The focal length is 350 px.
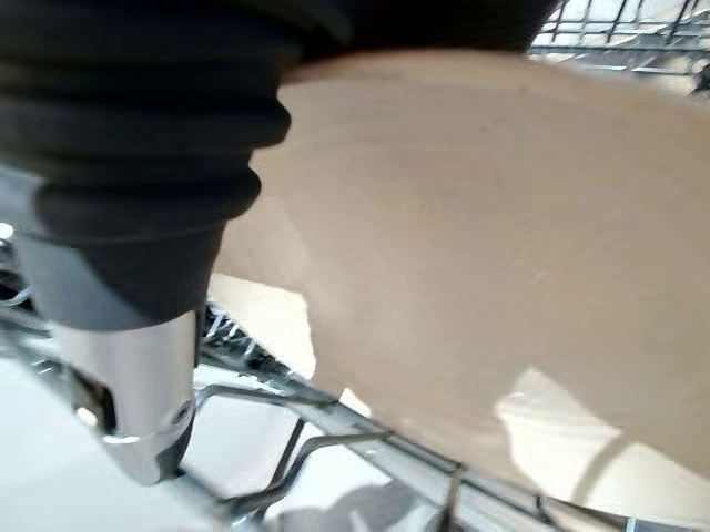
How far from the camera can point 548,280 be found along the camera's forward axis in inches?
4.81

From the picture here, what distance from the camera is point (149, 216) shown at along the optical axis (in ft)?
0.221

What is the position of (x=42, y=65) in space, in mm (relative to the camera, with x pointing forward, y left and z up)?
(50, 42, 31)

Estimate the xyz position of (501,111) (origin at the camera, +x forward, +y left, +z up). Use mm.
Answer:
(92, -43, 45)

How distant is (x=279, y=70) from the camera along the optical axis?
7.0cm

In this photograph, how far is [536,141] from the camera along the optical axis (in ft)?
0.310

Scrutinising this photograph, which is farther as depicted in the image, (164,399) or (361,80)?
(164,399)

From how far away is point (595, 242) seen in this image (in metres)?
0.109

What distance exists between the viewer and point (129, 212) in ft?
0.215

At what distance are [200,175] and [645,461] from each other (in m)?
0.188

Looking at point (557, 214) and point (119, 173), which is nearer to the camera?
point (119, 173)

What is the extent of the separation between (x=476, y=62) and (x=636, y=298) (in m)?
0.089

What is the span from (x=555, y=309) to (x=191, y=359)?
0.141 m

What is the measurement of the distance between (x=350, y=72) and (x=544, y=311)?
103 millimetres

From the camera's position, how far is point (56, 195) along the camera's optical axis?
61 millimetres

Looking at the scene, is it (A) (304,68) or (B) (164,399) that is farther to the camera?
(B) (164,399)

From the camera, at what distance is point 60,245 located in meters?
0.068

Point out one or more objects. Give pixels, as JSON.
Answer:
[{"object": "plate", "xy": [488, 254]}]
